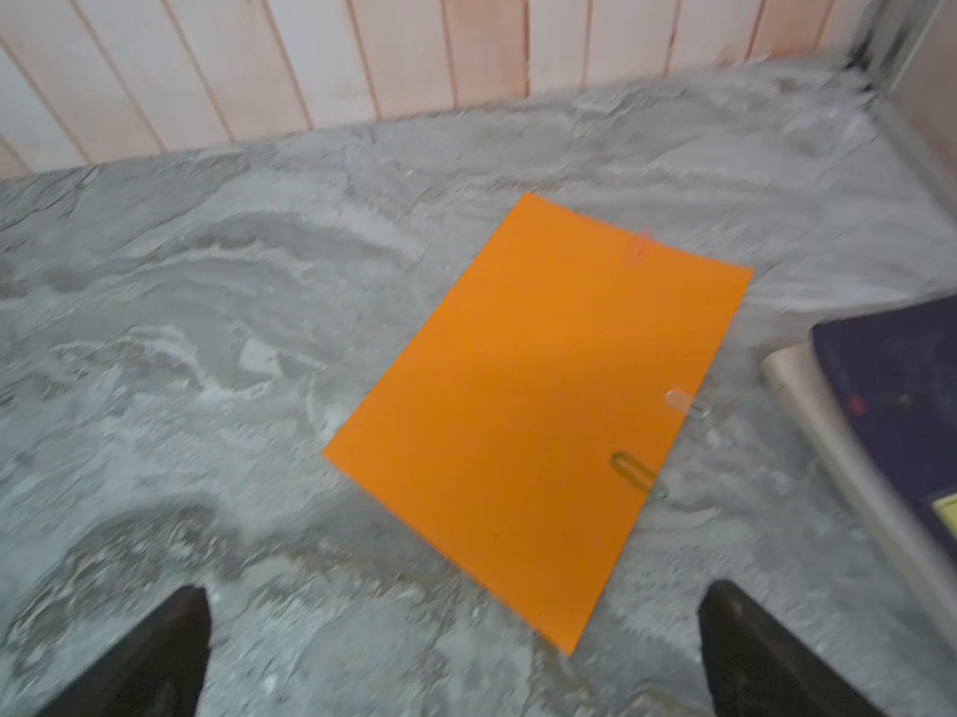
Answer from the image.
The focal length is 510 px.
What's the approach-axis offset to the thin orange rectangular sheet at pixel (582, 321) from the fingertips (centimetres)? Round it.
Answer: Approx. 21cm.
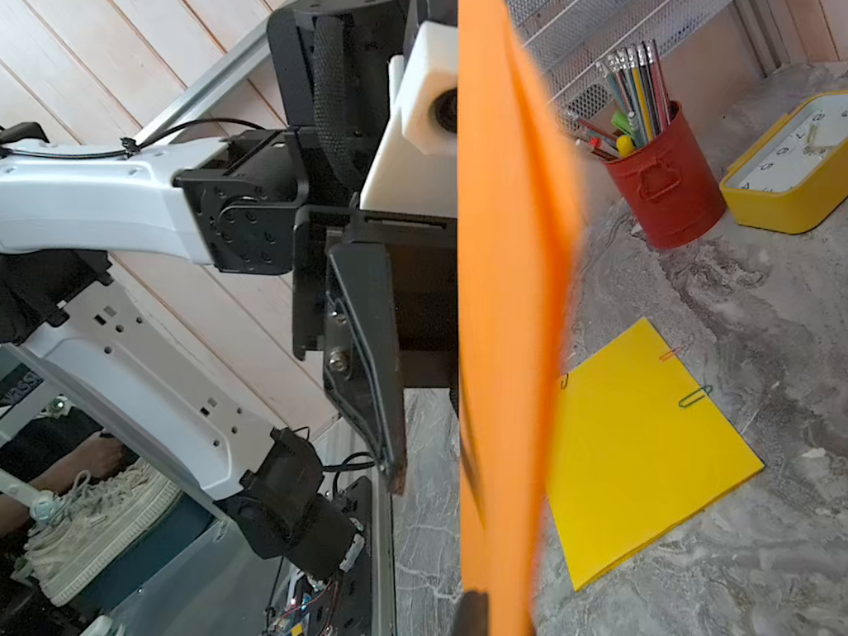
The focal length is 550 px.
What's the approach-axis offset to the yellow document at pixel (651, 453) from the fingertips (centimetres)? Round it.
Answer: Approx. 27cm.
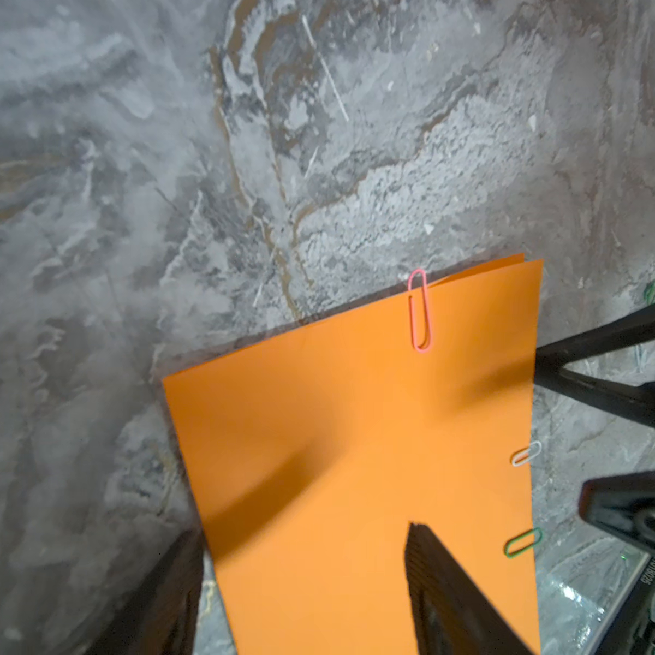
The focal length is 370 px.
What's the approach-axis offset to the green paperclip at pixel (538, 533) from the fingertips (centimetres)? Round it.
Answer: Approx. 7cm.
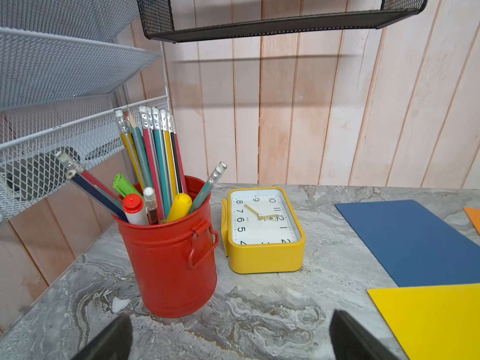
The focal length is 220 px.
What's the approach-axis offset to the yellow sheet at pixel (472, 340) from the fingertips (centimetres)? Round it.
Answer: Approx. 6cm.
